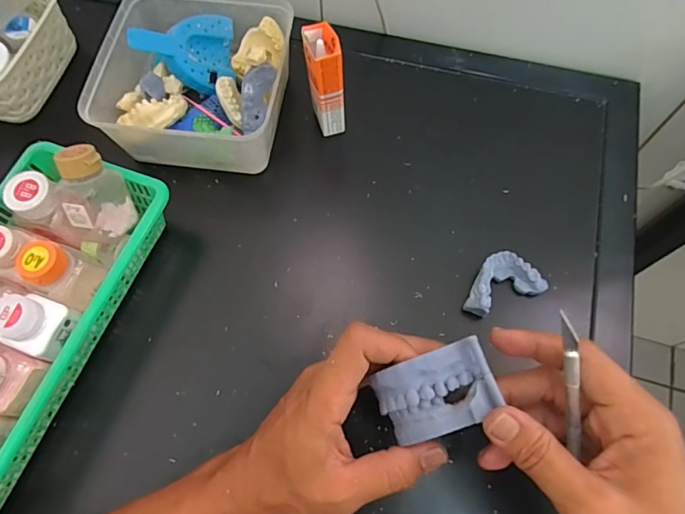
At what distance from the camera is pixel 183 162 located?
0.45 metres

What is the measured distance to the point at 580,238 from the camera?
1.368 ft

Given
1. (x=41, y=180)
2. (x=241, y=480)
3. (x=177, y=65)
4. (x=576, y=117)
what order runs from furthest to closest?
(x=576, y=117) > (x=177, y=65) > (x=41, y=180) > (x=241, y=480)

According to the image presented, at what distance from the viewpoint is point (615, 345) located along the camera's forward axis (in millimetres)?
378

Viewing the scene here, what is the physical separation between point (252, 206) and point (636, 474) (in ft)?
1.14

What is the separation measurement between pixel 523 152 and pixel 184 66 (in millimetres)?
330

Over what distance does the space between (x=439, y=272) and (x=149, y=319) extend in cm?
26.1

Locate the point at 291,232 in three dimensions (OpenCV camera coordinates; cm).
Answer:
(-4.7, -2.2, 42.4)

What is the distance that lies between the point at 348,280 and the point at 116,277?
0.600ft

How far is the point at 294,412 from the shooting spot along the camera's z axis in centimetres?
28.1

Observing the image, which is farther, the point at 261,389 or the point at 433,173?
the point at 433,173

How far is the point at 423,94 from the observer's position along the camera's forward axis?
0.48m

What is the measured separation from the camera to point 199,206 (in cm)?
44.0

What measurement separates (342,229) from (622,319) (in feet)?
0.81

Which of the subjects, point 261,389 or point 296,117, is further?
point 296,117

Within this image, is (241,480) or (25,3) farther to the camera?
(25,3)

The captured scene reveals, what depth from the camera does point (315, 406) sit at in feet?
0.89

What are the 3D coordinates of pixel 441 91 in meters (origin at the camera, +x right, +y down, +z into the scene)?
(0.103, -0.171, 0.484)

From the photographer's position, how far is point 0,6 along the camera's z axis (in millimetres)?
454

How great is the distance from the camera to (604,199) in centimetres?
43.2

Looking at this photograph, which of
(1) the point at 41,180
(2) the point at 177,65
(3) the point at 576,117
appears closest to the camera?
(1) the point at 41,180

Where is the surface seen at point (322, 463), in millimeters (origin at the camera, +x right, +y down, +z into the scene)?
(-12, 121, 273)

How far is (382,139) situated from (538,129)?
0.16 metres
